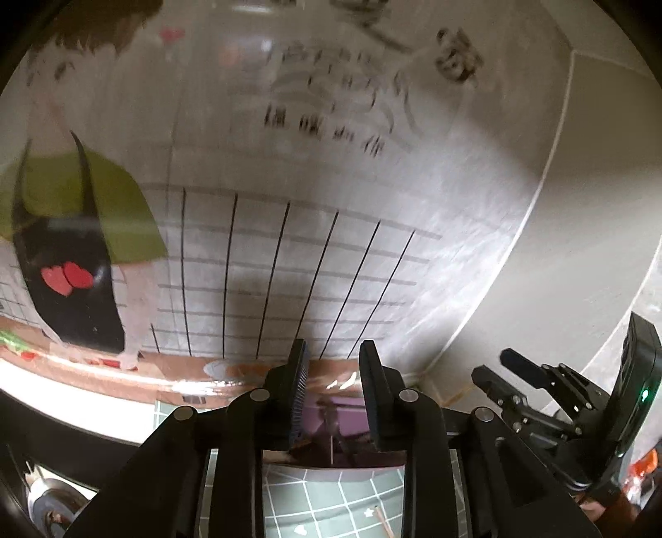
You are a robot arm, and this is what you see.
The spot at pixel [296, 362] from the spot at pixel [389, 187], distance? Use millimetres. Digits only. 164
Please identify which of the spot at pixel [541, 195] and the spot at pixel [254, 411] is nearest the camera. spot at pixel [254, 411]
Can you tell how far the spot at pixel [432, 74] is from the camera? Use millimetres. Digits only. 143
